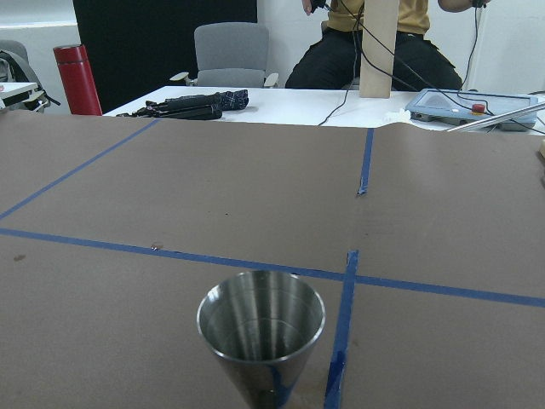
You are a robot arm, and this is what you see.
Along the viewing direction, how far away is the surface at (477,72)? approx. 228.0 cm
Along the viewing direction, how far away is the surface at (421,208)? approx. 43.9 cm
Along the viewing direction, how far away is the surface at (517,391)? approx. 24.2 cm
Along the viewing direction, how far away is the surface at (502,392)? approx. 24.2 cm
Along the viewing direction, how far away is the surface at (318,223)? approx. 42.0 cm
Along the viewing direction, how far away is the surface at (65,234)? approx. 42.3 cm
